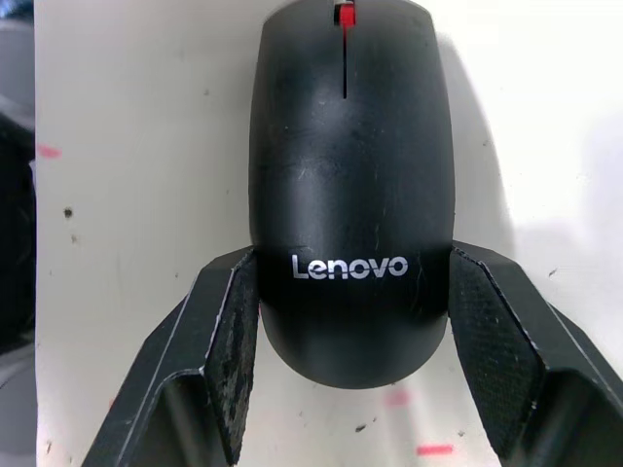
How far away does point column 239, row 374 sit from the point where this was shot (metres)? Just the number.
0.073
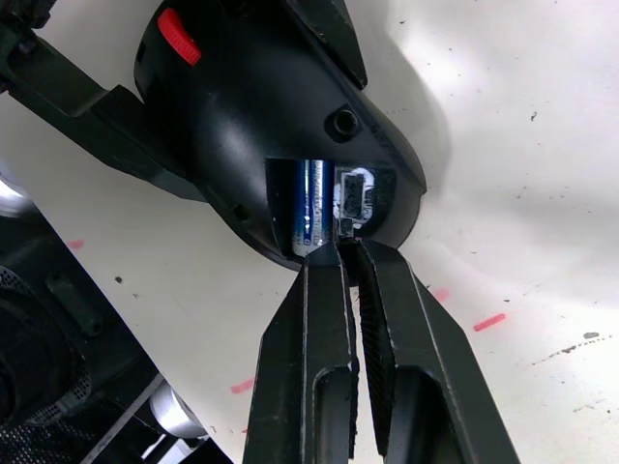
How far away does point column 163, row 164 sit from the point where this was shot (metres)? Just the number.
0.125
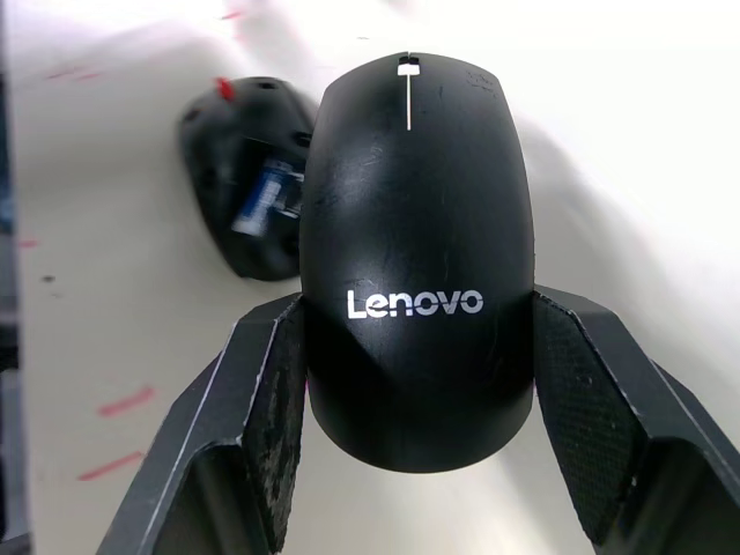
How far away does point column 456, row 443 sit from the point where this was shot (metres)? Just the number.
0.086
